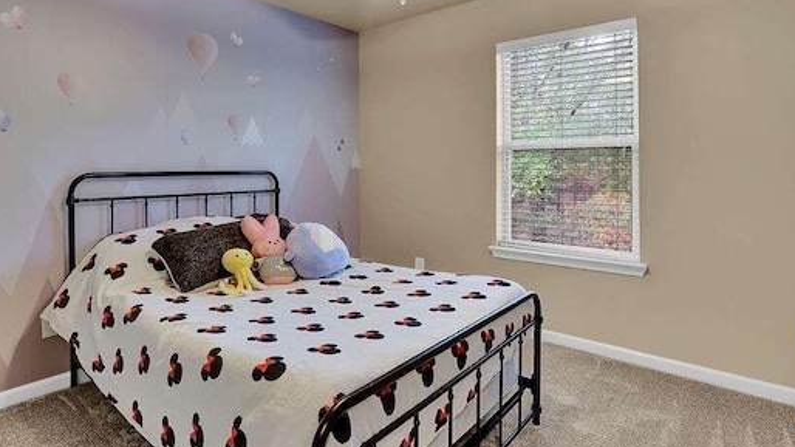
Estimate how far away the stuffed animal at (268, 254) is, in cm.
255.1
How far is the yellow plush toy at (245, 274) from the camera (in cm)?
236.3
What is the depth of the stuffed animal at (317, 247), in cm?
252.9
